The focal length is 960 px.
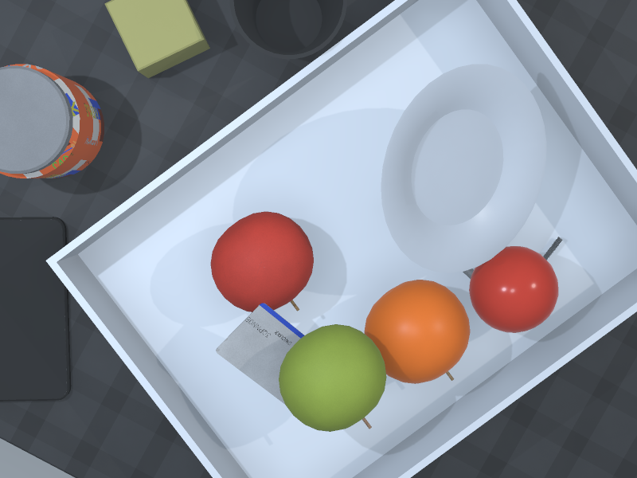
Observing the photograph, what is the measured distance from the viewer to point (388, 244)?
2.623 feet

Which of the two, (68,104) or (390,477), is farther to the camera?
(390,477)

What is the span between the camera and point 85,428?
80.6cm

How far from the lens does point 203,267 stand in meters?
0.796

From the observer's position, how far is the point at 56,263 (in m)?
0.721

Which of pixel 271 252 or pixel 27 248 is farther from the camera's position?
pixel 27 248

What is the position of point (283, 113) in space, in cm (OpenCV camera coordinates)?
(-2.9, -10.3, 79.0)

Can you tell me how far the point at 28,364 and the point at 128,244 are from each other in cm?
12.9

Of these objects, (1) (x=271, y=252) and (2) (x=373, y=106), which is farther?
(2) (x=373, y=106)

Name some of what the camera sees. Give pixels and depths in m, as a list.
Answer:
- block (158, 33): 0.730 m
- plate (463, 168): 0.725 m
- jar (46, 123): 0.673 m

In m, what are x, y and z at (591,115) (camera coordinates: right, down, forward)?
(0.206, -0.093, 0.725)

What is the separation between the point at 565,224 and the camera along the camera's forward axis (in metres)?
0.802

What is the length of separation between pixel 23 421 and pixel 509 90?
480 mm

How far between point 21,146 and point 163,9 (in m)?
0.153

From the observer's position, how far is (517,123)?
73.3 cm

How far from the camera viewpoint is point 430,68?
2.594 feet

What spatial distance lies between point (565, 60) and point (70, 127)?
1.328ft

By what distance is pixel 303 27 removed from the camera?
785 mm
